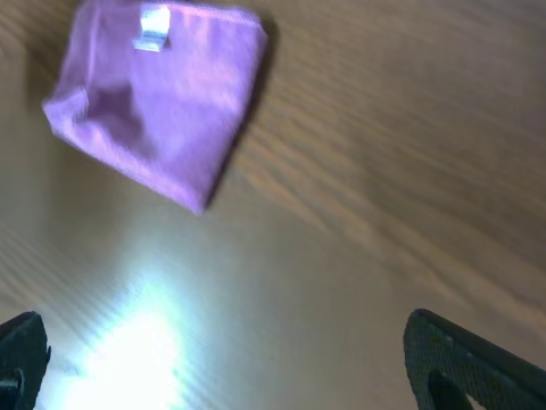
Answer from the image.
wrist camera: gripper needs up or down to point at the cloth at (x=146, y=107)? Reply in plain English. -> Up.
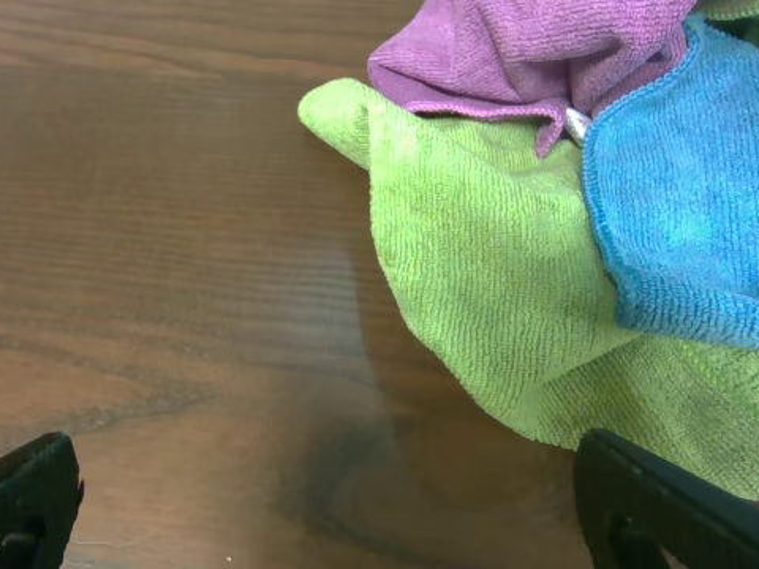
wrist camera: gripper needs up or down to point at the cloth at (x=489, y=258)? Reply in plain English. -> Up.
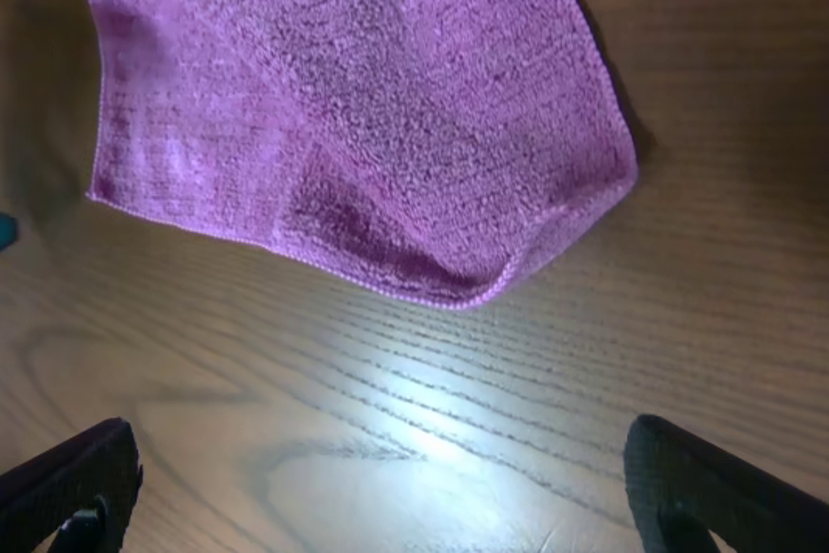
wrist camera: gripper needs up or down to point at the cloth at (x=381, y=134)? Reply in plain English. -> Up.
